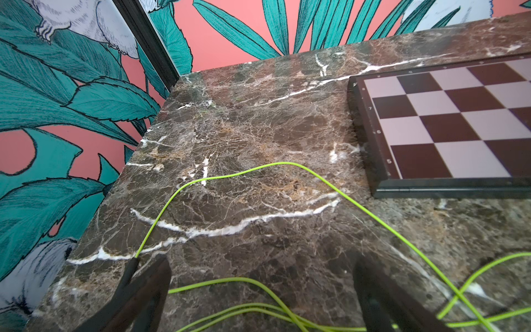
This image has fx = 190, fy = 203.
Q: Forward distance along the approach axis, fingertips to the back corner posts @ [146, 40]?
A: Approximately 36.2 cm.
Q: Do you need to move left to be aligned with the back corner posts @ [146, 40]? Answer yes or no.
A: Yes.
